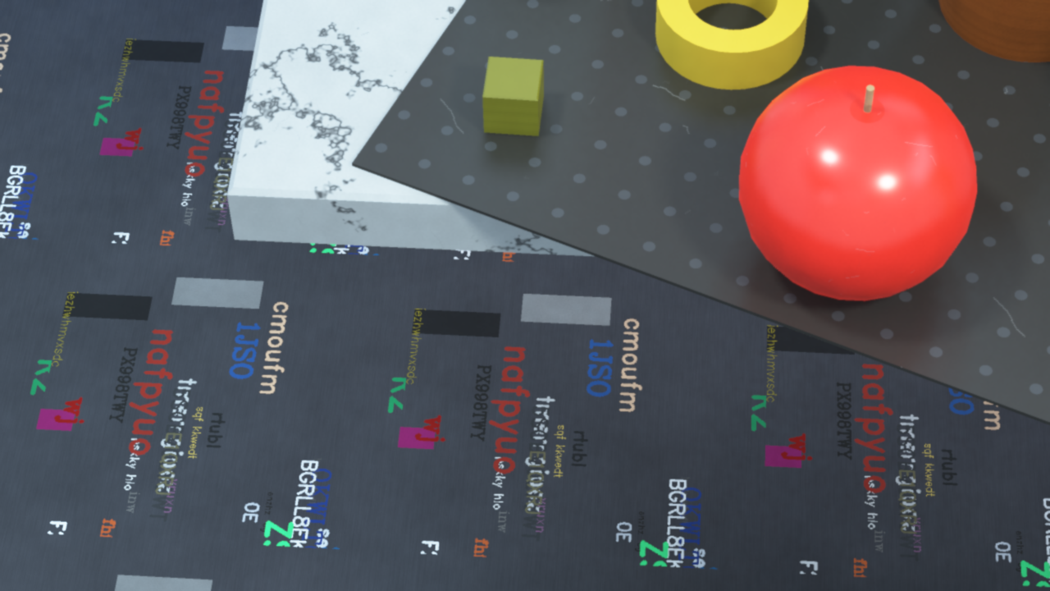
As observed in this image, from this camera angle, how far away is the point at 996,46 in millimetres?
893

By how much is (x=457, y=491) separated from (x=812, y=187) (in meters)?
0.834

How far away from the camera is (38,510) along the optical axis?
5.206 ft

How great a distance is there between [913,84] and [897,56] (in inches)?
3.85

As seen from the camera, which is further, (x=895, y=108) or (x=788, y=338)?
(x=788, y=338)

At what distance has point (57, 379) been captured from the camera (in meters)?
1.649

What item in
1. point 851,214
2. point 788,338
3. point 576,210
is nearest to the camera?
point 851,214

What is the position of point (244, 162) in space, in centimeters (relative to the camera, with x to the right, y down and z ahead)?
(-9.8, -4.6, 87.4)

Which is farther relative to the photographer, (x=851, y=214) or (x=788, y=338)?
(x=788, y=338)

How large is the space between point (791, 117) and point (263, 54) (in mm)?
212

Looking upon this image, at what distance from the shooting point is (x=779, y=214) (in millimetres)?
792

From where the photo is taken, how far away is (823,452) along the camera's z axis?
160.5 centimetres

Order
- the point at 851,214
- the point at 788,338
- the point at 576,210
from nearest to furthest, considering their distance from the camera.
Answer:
the point at 851,214 < the point at 576,210 < the point at 788,338

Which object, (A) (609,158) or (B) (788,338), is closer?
(A) (609,158)

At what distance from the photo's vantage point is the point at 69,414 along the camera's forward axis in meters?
1.632

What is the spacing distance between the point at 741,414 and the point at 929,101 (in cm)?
83.8

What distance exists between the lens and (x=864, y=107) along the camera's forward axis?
787 mm

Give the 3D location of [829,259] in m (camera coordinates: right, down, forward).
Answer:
(0.096, -0.011, 0.790)

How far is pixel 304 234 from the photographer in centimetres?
88.2

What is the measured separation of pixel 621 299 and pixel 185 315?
292 millimetres

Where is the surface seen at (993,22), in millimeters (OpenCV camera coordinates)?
(165, -96, 883)

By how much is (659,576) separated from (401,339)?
248 mm

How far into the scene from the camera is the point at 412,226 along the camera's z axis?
87.4 centimetres
